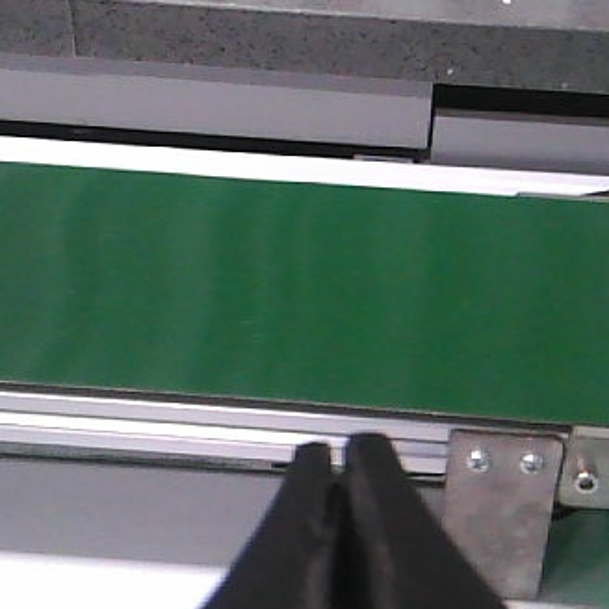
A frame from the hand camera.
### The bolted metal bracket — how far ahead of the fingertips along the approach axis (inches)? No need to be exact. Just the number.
5

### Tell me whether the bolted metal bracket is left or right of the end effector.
right

